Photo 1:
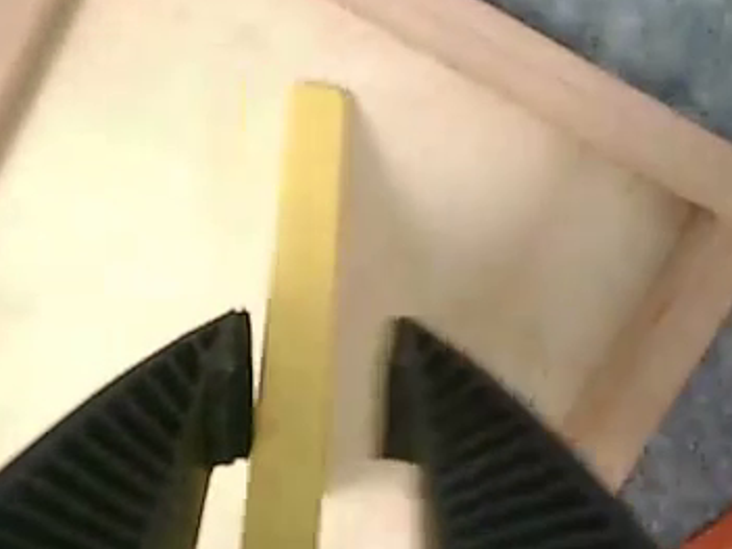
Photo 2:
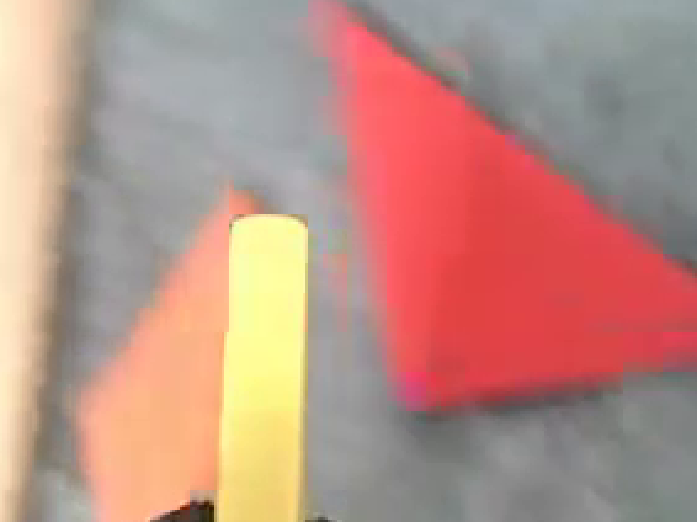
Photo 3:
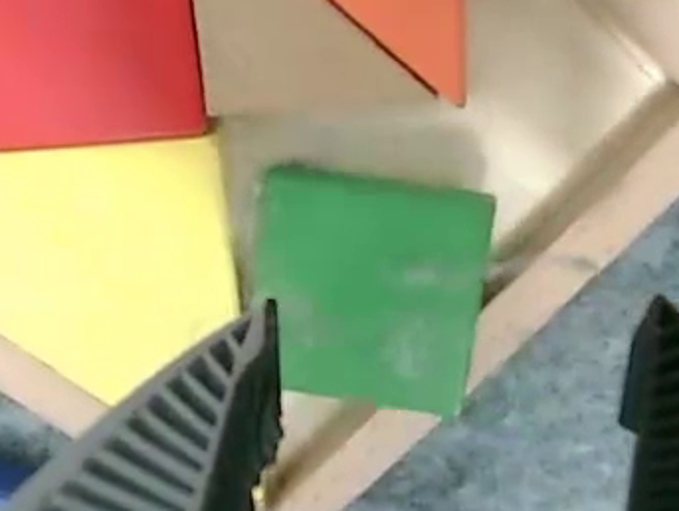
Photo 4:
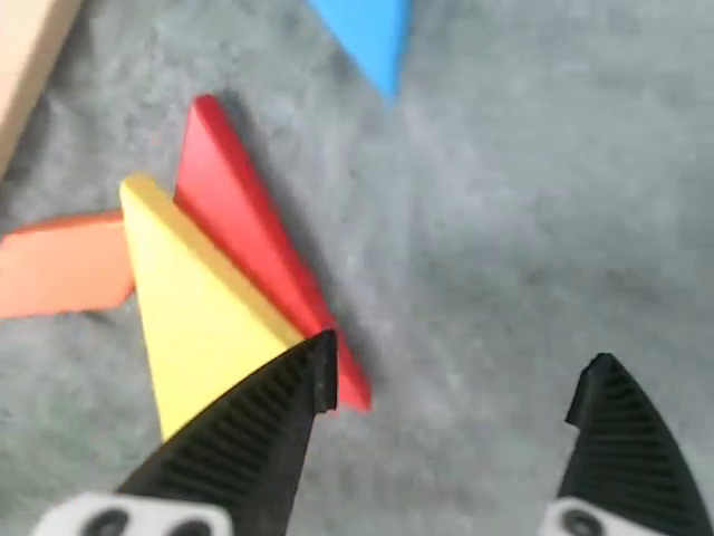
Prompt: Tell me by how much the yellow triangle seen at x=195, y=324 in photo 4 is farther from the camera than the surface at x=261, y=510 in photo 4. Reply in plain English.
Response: About 58 millimetres further away.

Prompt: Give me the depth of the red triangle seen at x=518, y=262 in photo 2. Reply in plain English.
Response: Maybe 208 millimetres.

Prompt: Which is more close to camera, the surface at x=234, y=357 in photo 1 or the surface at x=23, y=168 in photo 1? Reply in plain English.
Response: The surface at x=234, y=357 in photo 1, by the look of it.

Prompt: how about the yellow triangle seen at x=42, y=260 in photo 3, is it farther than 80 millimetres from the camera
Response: yes

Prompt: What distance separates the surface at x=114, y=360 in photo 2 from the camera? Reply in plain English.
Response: 202 millimetres or so.

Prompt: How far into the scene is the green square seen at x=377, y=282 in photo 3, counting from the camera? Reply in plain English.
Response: Roughly 138 millimetres from the viewpoint.

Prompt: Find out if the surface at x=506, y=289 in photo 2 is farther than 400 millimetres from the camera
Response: no

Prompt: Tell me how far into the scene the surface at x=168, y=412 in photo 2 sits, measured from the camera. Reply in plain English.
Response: Close to 202 millimetres.

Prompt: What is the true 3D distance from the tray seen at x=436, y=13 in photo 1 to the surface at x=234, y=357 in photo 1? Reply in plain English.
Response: It comes to 61 millimetres.

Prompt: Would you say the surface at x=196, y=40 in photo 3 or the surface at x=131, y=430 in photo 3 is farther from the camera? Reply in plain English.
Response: Farther: the surface at x=196, y=40 in photo 3

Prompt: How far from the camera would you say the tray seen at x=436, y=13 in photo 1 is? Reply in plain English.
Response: Maybe 142 millimetres.

